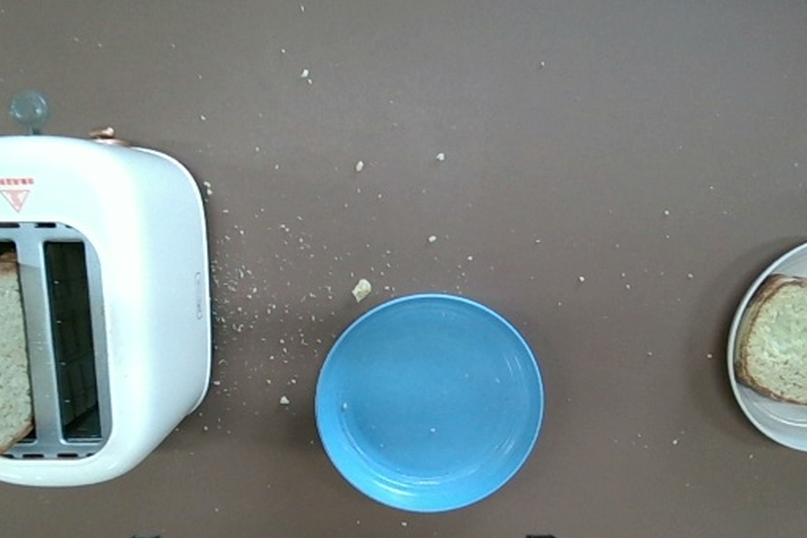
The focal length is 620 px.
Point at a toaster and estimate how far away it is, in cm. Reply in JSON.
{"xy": [100, 215], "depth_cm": 35.9}
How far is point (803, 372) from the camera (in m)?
0.531
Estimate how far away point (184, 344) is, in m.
0.455
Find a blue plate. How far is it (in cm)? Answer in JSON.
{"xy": [431, 397], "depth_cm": 54.9}
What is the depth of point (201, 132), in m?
0.507
